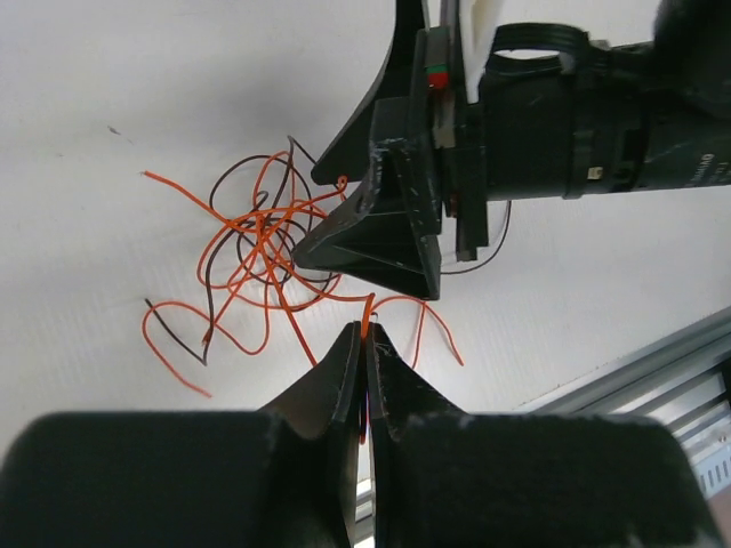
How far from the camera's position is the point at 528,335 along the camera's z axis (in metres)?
0.366

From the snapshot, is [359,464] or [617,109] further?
[617,109]

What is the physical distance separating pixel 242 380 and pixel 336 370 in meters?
0.215

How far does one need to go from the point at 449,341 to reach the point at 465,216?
0.187m

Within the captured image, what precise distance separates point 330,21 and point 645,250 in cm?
34.3

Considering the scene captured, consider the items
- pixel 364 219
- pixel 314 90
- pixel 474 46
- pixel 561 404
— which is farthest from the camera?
pixel 561 404

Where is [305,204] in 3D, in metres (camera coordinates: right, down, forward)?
(-0.031, -0.054, 0.302)

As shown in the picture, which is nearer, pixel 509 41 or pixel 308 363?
pixel 509 41

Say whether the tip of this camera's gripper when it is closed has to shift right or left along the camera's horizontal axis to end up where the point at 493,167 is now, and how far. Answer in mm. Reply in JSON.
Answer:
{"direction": "right", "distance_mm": 56}

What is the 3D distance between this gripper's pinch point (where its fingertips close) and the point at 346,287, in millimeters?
170

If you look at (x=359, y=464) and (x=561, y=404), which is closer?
(x=359, y=464)

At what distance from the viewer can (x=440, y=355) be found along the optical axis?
34.1cm

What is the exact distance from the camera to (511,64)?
0.161 meters

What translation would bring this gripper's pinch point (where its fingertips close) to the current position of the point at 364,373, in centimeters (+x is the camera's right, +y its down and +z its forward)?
(0.5, 0.4, -4.6)

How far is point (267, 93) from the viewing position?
30.2 centimetres

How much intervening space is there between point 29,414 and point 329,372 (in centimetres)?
25.2

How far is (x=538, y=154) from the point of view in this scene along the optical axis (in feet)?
0.523

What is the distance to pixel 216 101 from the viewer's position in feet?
0.959

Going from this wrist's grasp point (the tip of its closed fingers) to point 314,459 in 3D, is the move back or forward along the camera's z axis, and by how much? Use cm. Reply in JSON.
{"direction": "back", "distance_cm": 10.6}

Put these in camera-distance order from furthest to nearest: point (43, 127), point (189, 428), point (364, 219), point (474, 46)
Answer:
point (43, 127), point (364, 219), point (474, 46), point (189, 428)

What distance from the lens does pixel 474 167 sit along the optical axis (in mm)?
154

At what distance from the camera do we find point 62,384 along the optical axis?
26.7cm

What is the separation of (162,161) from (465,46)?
21.5 centimetres

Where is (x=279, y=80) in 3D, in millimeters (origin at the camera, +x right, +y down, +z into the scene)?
(-49, -141, 304)

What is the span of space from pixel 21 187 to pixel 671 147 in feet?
1.056

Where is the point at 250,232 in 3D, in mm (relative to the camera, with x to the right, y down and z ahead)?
(-67, -35, 298)

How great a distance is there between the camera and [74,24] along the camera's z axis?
269 millimetres
